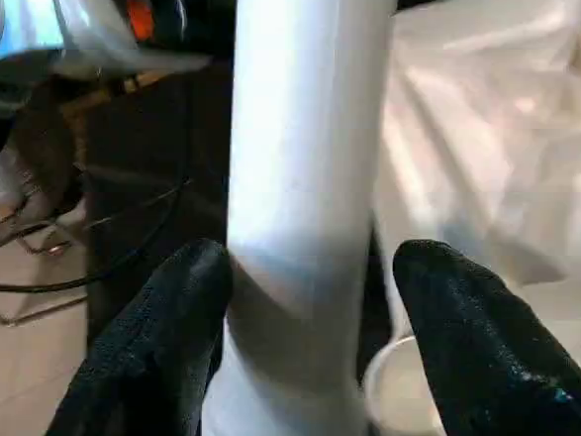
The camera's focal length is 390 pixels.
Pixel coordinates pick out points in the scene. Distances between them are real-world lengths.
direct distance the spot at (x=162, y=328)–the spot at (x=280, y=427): 5.0cm
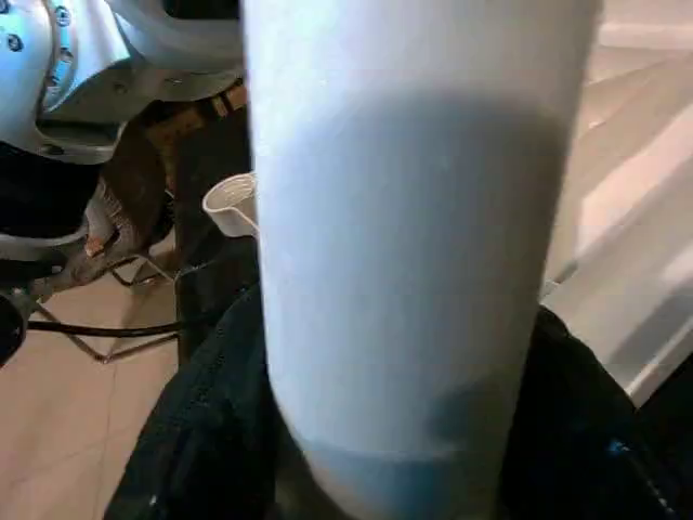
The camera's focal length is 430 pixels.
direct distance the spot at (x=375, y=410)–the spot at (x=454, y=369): 1.4cm
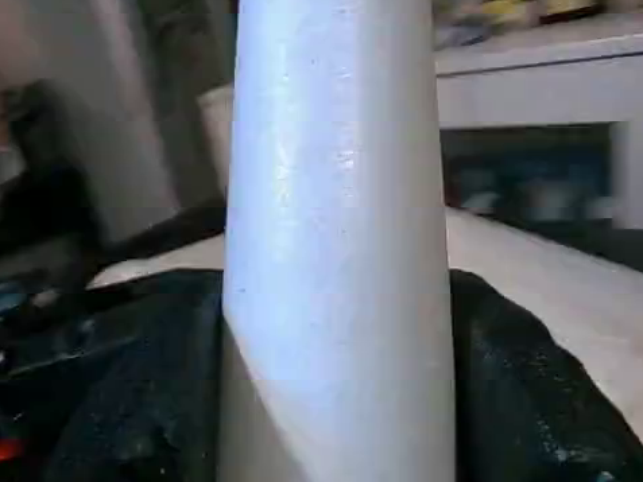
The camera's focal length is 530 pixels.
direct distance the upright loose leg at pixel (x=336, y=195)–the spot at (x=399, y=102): 2.0cm
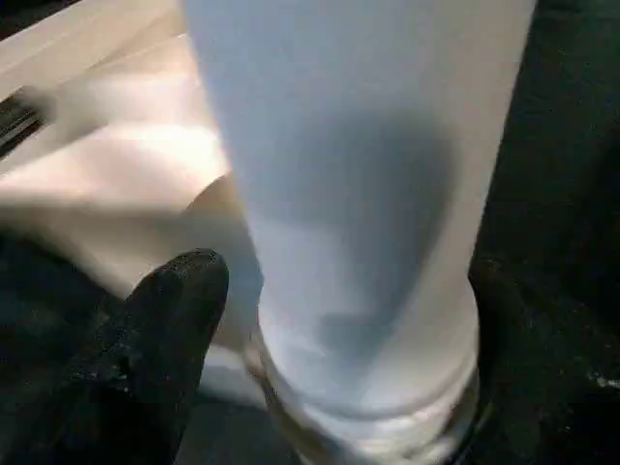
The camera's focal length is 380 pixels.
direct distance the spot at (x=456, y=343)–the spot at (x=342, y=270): 3.4cm
